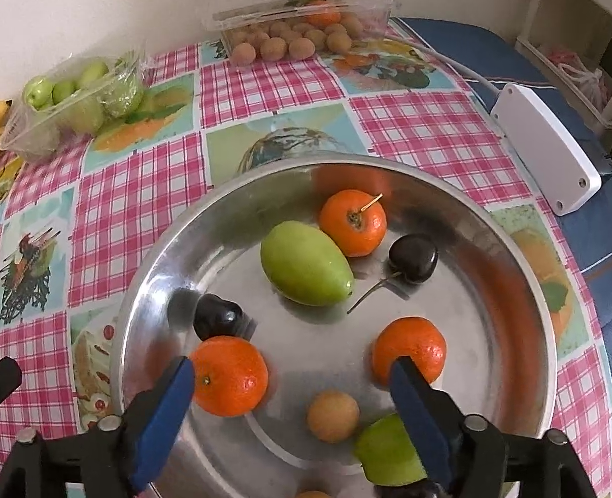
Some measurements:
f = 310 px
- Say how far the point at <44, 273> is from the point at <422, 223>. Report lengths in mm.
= 287
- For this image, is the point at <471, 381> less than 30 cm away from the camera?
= Yes
